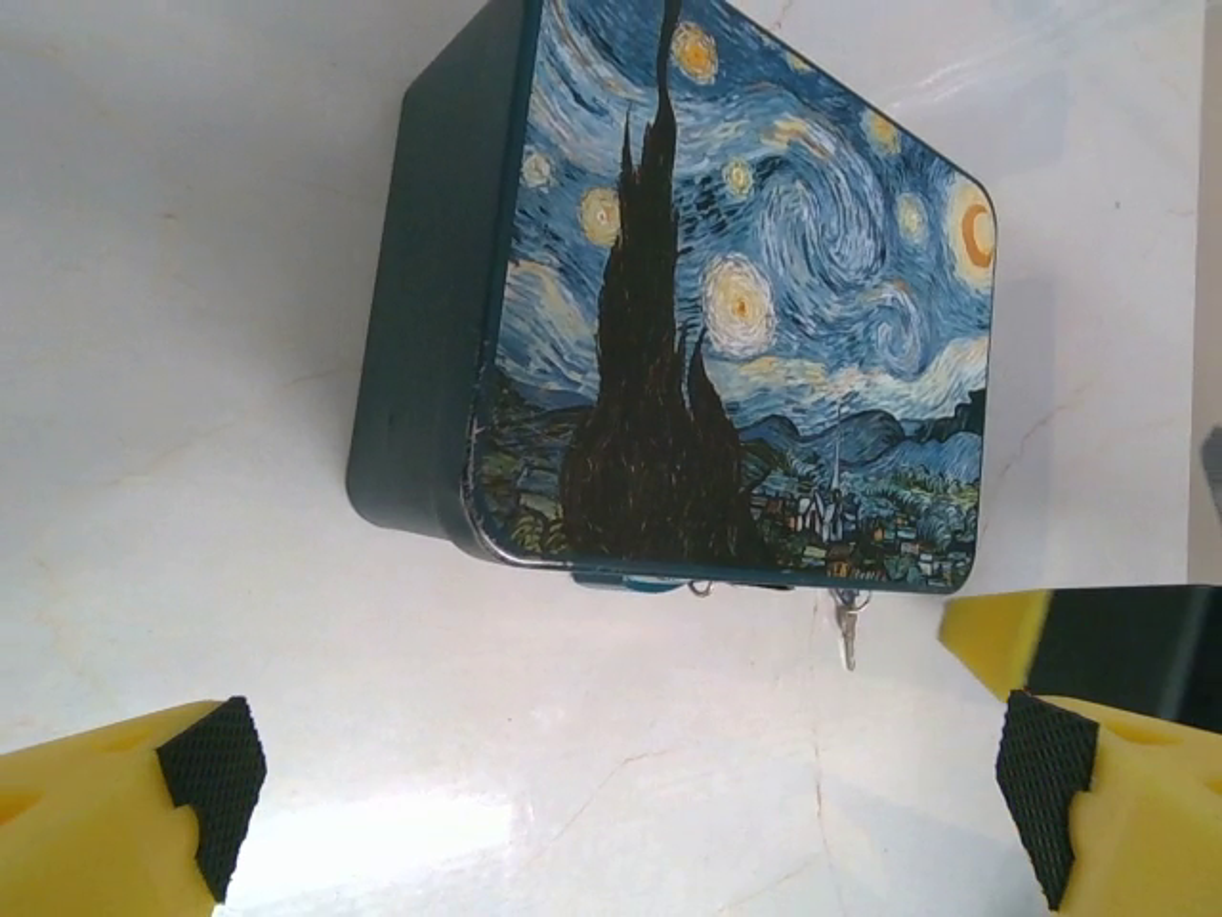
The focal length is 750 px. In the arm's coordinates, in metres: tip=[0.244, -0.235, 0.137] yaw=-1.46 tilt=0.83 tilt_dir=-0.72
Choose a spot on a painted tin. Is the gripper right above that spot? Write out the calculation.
Painted tin: pixel (736, 308)
Where the gripper would land: (329, 618)
Gap right in the image: about 0.064 m
Gap up in the image: about 0.071 m
Image right, in the arm's axes = (cos(yaw), sin(yaw)) = (cos(-1.46), sin(-1.46)) = (0.111, -0.994)
Image up, in the arm's axes = (-sin(yaw), cos(yaw)) = (0.994, 0.111)
Move = gap right * image right + gap up * image up = 0.064 * (0.111, -0.994) + 0.071 * (0.994, 0.111) = (0.078, -0.056) m
Goal = tip + move = (0.244, -0.235) + (0.078, -0.056) = (0.322, -0.291) m
Length of the move = sqrt(0.078^2 + (-0.056)^2) = 0.096 m
Lined up (within 0.02 m)? 0.096 >= 0.02, so no
